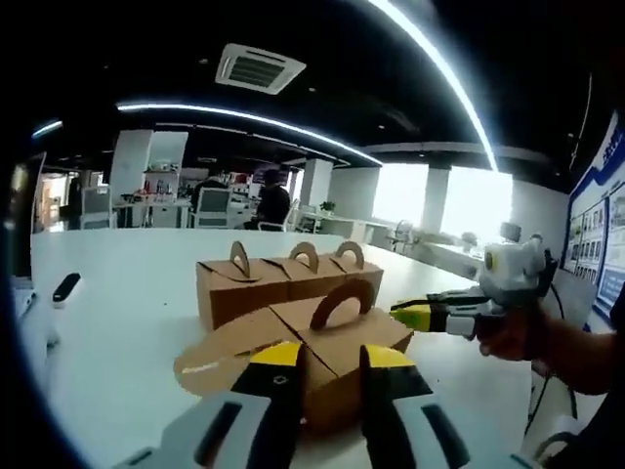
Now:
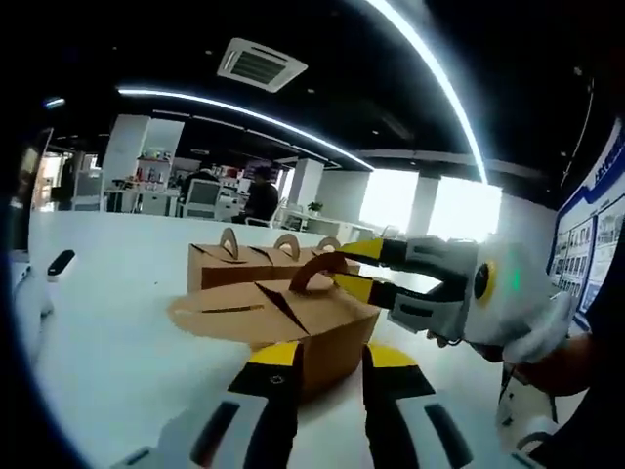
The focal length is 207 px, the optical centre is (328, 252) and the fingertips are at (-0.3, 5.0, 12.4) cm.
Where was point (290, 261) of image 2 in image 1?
[308, 273]
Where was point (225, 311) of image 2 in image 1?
[240, 355]
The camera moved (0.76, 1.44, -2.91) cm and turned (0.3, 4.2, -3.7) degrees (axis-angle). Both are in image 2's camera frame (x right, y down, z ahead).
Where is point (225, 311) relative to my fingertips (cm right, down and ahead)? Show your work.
Same point in image 1: (240, 355)
Lens distortion: too large to triangulate
Depth ≈ 13.4 cm
Right of the camera ≈ -7.6 cm
Down from the camera ≈ 4.3 cm
From the fingertips = (right, down, depth) - fingertips = (-7.6, 4.3, 13.4) - (-0.3, 5.0, 12.4) = (-7.3, -0.7, 1.0) cm
Between the fingers? no
